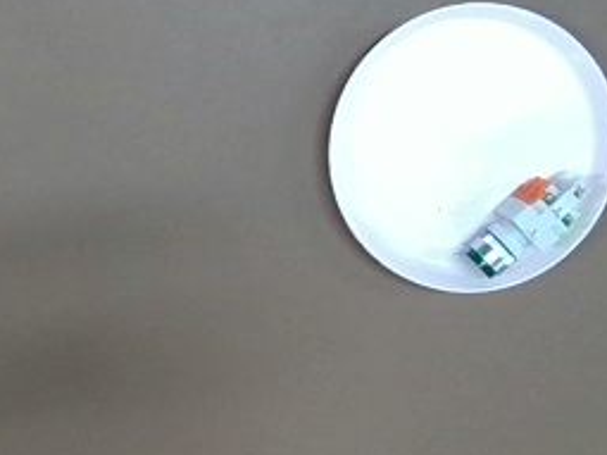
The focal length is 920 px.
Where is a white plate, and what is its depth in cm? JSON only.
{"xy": [479, 98], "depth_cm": 59.2}
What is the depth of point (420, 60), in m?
0.588
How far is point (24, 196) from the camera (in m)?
0.611
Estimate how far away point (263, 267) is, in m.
0.615
